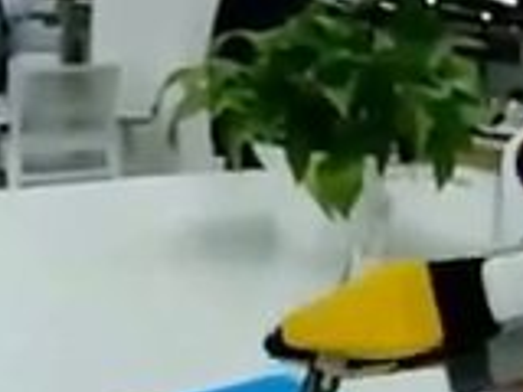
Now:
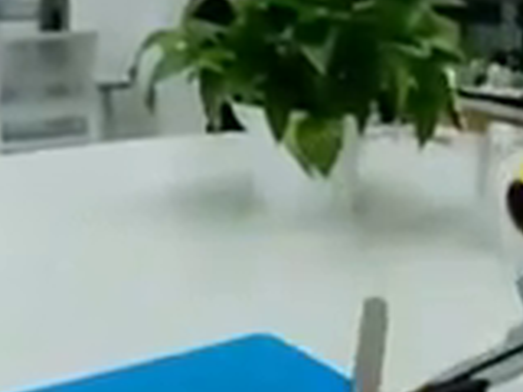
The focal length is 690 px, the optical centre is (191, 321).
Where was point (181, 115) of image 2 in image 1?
[201, 153]
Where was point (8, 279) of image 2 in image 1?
[28, 312]
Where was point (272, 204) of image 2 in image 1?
[294, 245]
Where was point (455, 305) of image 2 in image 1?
hidden
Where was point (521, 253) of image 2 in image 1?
moved
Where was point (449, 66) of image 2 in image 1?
[467, 107]
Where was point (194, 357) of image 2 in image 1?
out of view
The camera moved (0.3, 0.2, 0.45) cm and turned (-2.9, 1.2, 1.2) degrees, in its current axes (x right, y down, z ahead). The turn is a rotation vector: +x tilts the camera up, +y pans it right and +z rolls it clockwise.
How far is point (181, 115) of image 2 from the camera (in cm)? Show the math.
Same point in image 1: (201, 153)
Lens distortion: too large to triangulate
Depth by eye ≈ 277.1 cm
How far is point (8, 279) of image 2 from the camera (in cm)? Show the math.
Same point in image 1: (28, 312)
Lens distortion: too large to triangulate
Depth by eye ≈ 59.9 cm
